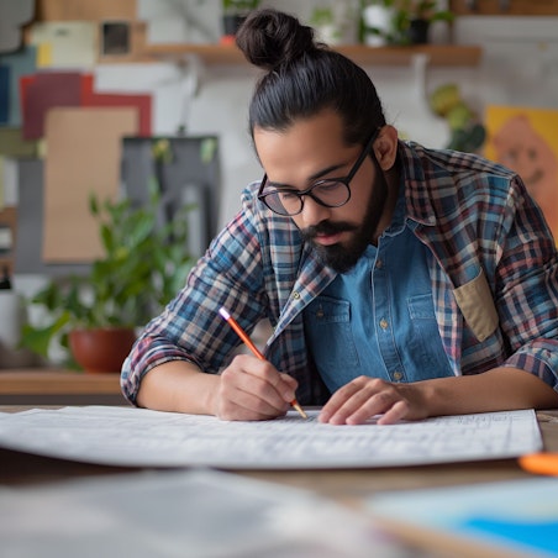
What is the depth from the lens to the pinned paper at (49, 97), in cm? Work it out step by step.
Edge pixels: (39, 73), (39, 138)
True size across the line of sight ≈ 22.5 cm
Size in the image = 138 - 73 = 65 px
Focal length ≈ 840 px
Depth = focal length * true size / size in the image = 840 * 22.5 / 65 = 290.8 cm
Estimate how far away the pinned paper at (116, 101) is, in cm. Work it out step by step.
Edge pixels: (81, 93), (151, 117)
True size across the line of sight ≈ 25.6 cm
Size in the image = sqrt((151 - 81)^2 + (117 - 93)^2) = 74 px
Depth = focal length * true size / size in the image = 840 * 25.6 / 74 = 290.6 cm
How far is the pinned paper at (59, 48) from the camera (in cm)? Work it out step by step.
Edge pixels: (29, 41), (98, 41)
True size across the line of sight ≈ 23.9 cm
Size in the image = 98 - 29 = 69 px
Depth = focal length * true size / size in the image = 840 * 23.9 / 69 = 291.0 cm
